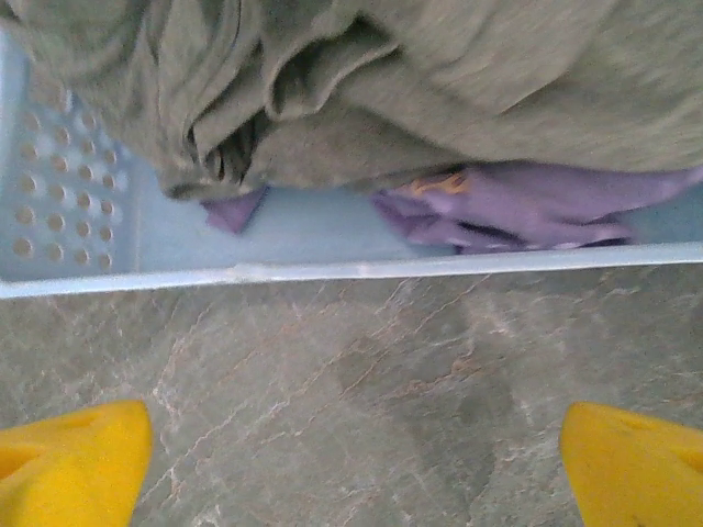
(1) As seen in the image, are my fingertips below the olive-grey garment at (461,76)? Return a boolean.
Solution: True
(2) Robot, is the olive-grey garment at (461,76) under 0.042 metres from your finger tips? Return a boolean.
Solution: False
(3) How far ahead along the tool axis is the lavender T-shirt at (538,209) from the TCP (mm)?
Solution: 68 millimetres
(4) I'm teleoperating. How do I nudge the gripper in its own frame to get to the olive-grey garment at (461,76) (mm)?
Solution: Right by 26 millimetres, up by 67 millimetres, forward by 49 millimetres
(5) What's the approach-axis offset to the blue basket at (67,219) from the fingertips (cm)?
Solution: 13.1 centimetres
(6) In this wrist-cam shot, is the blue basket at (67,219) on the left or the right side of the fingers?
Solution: Left
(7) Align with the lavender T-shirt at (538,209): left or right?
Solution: Right
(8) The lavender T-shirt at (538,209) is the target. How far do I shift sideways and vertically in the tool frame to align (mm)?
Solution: Right by 61 millimetres, up by 25 millimetres
